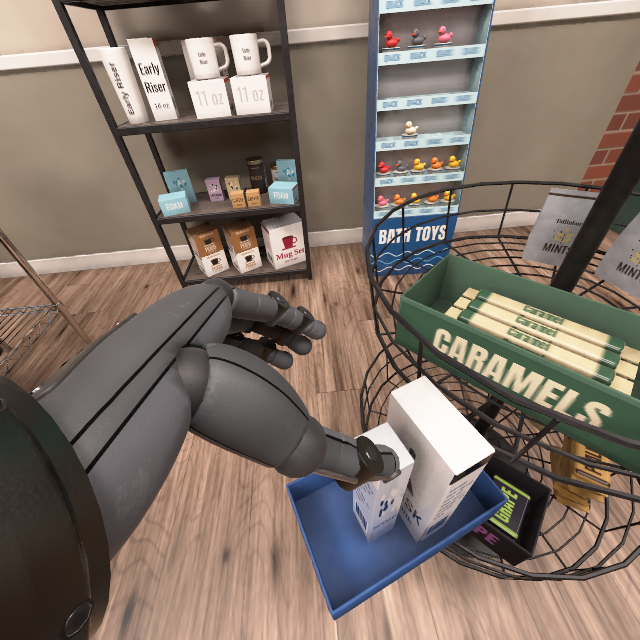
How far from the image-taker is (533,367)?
27.3 cm

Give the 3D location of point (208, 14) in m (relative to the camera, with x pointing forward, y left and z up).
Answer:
(1.034, 0.376, 1.030)

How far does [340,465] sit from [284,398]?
1.37 inches

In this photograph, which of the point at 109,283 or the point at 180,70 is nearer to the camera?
the point at 180,70

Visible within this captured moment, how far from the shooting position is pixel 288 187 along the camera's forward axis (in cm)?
115.6

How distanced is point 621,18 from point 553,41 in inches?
9.32

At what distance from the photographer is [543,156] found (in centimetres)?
142.7

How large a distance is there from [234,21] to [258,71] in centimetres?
30.5

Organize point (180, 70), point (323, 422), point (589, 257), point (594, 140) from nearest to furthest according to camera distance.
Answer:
point (589, 257), point (323, 422), point (180, 70), point (594, 140)

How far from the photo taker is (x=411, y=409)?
265 mm

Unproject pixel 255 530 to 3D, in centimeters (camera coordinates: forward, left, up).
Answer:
(69.5, 14.6, -47.7)

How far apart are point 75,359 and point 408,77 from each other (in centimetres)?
131.3

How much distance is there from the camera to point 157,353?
0.071 metres

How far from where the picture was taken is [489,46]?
1147 millimetres

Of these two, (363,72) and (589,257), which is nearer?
(589,257)

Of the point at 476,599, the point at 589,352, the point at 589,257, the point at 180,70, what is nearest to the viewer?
the point at 589,352

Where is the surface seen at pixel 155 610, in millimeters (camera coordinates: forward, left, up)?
(606, 325, -574)

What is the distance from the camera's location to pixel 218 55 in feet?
3.197

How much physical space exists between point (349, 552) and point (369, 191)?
1.193 meters

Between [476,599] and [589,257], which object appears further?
[476,599]

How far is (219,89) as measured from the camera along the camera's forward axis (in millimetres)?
937

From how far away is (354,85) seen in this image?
1.193 meters

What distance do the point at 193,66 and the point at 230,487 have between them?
119.4 cm
